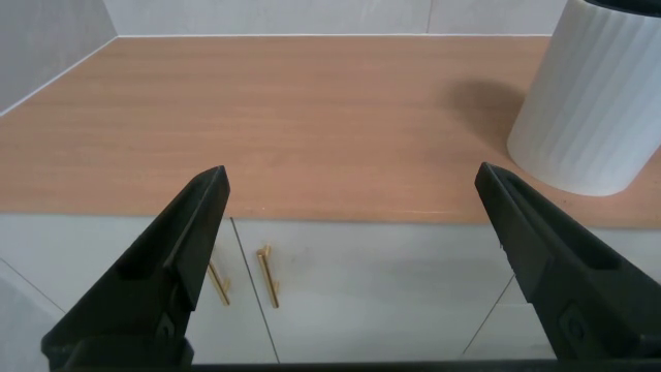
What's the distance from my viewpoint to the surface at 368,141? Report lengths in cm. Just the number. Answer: 49.4
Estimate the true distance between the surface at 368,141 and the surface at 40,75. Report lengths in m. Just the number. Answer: 0.666
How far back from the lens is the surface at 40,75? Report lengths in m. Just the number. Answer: 0.658
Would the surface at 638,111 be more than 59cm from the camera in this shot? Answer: no
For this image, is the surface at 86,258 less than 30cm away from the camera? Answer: no
